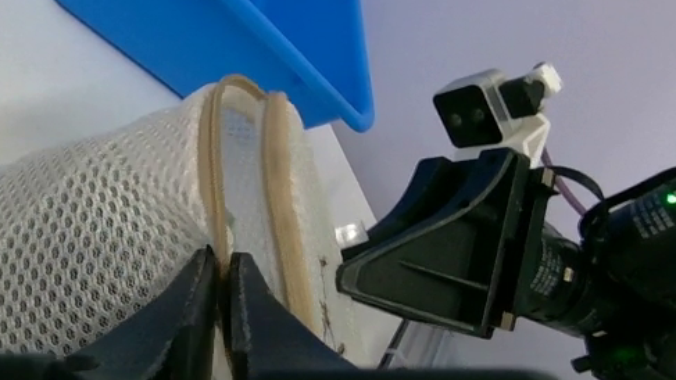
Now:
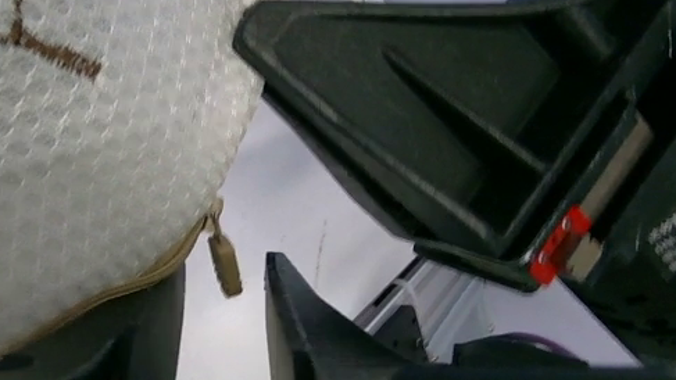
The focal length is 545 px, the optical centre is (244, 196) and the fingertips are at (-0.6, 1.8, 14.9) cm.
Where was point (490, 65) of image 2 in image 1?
[445, 243]
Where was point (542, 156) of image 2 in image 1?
[483, 282]
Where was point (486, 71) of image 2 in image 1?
[444, 247]
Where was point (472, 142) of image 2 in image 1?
[449, 283]
